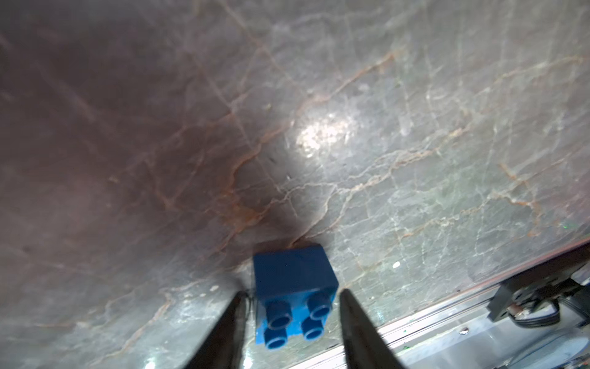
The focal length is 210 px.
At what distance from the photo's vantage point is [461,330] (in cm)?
23.5

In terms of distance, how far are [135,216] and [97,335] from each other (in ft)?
0.216

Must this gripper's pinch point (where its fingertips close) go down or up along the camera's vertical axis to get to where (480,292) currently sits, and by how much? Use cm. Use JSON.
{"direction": "down", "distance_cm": 4.4}

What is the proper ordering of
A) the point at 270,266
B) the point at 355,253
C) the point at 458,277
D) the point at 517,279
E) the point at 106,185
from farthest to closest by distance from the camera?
1. the point at 517,279
2. the point at 458,277
3. the point at 355,253
4. the point at 270,266
5. the point at 106,185

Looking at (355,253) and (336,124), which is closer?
(336,124)

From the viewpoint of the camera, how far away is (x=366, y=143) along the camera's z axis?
7.3 cm

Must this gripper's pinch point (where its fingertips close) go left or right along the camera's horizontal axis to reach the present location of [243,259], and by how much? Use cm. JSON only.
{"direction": "left", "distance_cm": 2.1}

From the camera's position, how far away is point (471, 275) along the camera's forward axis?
6.48 inches

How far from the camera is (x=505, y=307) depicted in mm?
199

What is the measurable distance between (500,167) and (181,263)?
150mm

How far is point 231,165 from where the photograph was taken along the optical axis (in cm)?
6.4

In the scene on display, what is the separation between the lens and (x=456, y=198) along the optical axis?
105 millimetres

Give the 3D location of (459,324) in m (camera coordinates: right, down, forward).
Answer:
(0.179, 0.141, 0.222)

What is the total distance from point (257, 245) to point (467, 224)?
12.3 centimetres

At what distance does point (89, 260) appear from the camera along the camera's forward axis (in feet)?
0.225

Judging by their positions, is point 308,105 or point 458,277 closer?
point 308,105

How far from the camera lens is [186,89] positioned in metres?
0.051

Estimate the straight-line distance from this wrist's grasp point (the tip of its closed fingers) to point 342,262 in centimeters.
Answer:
3.1

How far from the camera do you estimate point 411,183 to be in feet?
0.296

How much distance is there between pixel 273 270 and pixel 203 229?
30 mm

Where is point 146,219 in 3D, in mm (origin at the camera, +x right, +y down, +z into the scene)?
(-47, 11, 66)

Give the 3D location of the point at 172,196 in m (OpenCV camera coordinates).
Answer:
(-0.038, 0.004, 0.065)

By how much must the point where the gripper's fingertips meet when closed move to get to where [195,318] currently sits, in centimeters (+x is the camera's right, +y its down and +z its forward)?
(-4.7, 1.0, 0.5)

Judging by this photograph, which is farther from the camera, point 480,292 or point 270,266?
point 480,292

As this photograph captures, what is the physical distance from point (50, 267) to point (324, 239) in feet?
0.316

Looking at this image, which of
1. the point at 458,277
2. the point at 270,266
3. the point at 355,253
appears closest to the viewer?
the point at 270,266

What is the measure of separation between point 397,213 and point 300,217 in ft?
0.162
